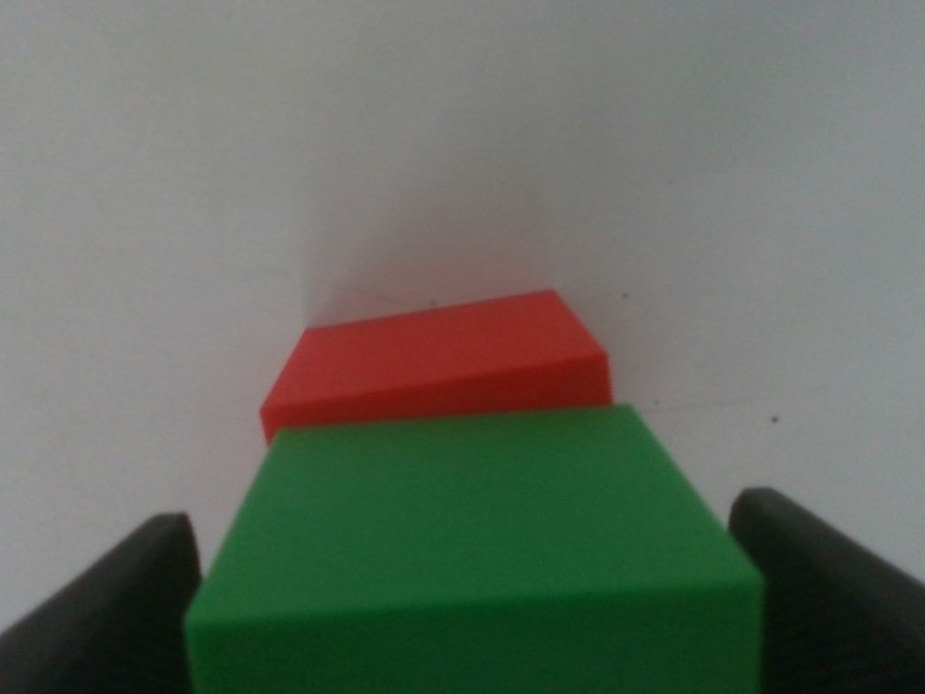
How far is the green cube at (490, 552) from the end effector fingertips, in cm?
2.8
